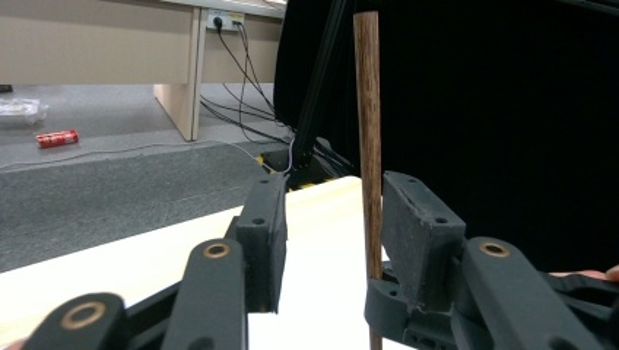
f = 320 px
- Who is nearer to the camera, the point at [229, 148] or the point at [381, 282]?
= point at [381, 282]
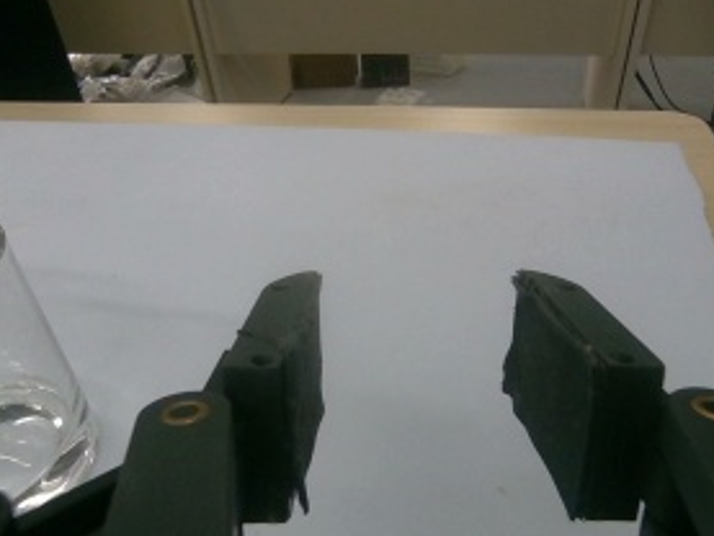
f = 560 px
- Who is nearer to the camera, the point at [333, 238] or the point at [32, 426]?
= point at [32, 426]
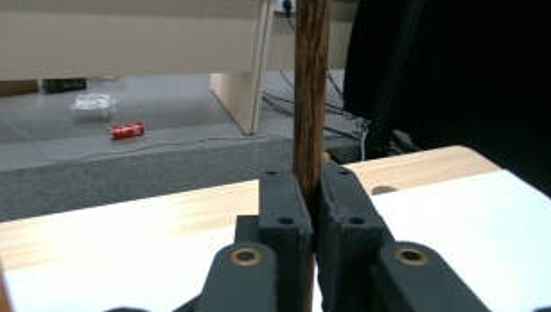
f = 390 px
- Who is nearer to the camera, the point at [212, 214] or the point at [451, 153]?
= point at [212, 214]
